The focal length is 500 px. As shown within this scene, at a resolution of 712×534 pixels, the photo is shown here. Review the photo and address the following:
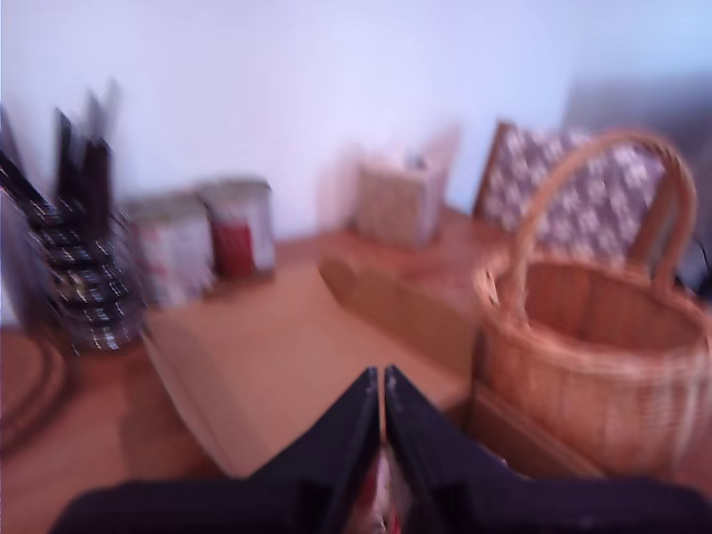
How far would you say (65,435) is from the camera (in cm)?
47.3

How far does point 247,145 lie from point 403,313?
13.80 inches

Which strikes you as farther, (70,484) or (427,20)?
(427,20)

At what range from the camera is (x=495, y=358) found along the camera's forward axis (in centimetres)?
42.5

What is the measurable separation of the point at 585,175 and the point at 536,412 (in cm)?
51.5

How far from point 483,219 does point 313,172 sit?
15.34 inches

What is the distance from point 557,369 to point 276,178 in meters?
0.498

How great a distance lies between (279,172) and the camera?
73.9cm

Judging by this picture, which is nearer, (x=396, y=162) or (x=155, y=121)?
(x=155, y=121)

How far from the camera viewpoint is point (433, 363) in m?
0.475

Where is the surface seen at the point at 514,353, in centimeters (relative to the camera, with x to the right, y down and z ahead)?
(12.2, 6.5, 40.7)

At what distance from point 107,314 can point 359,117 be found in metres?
0.452

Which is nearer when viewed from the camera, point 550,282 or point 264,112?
point 550,282

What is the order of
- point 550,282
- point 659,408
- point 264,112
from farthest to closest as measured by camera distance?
1. point 264,112
2. point 550,282
3. point 659,408

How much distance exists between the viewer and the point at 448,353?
46.3 cm

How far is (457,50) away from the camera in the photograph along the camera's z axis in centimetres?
82.3

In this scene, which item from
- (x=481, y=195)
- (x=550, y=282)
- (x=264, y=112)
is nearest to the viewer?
(x=550, y=282)

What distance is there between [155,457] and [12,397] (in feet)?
0.501

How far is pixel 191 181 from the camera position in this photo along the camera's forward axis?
67.7 centimetres

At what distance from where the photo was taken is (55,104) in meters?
0.566

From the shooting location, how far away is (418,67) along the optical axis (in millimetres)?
797

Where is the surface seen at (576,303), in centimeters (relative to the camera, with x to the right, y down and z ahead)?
(22.3, 3.1, 52.8)

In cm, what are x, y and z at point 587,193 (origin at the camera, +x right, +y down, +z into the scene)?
(34.7, -12.4, 78.2)
